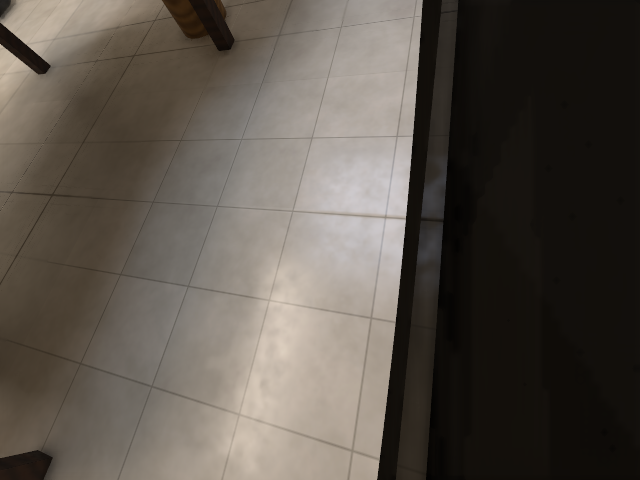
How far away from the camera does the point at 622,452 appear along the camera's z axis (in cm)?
8.3

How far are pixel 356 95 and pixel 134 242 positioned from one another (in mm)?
993

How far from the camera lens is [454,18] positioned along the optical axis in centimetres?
113.1

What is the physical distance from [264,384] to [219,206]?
0.616m

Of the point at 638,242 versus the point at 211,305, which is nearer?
the point at 638,242

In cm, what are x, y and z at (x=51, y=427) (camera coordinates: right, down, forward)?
(-81.5, 56.9, 90.3)

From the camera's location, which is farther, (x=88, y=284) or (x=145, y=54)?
(x=145, y=54)

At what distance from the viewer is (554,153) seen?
14.7 cm

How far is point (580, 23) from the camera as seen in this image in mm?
133

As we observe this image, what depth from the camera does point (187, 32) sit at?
1548mm

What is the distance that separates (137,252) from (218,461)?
0.740m

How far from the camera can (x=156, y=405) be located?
84.4cm

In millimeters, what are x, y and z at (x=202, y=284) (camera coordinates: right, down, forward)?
(-380, 144, 961)

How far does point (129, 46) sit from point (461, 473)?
2.327m

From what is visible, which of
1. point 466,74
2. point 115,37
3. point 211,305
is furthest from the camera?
point 115,37

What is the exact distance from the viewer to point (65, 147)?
1.485 metres

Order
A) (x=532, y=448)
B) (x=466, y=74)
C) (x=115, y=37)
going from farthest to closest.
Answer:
(x=115, y=37) > (x=466, y=74) > (x=532, y=448)

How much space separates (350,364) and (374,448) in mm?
182

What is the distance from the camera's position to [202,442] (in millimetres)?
773

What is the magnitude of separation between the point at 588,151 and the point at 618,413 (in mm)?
92

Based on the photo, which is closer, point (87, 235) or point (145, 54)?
point (87, 235)

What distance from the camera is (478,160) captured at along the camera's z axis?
361 mm

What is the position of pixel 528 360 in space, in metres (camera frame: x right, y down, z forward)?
(0.108, 0.062, 0.154)
